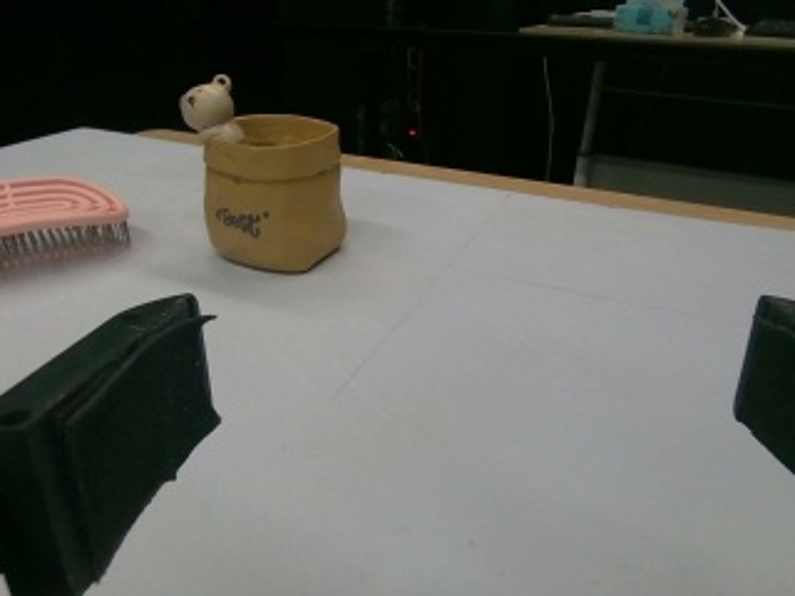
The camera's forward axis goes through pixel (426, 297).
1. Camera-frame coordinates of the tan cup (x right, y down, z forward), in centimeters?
-8.4, -4.5, 30.1
